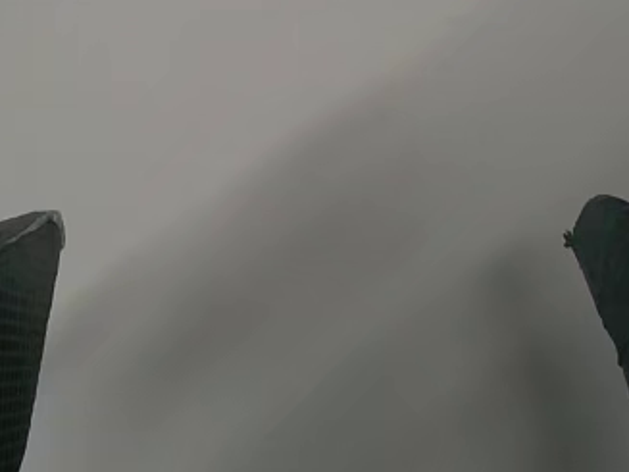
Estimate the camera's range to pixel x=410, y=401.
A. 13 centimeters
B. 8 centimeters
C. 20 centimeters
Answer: A.
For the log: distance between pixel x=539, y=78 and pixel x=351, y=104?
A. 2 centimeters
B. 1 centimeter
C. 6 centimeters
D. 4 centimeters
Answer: D.
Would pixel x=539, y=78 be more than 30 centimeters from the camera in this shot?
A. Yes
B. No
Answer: B.
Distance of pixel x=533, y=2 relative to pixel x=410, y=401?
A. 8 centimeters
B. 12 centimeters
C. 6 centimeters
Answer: A.
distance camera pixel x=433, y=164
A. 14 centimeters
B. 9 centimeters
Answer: A.
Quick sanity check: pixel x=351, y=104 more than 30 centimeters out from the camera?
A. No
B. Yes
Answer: A.
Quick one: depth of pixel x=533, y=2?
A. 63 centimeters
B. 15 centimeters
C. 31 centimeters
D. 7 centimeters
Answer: B.
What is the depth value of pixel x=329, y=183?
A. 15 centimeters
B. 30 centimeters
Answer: A.
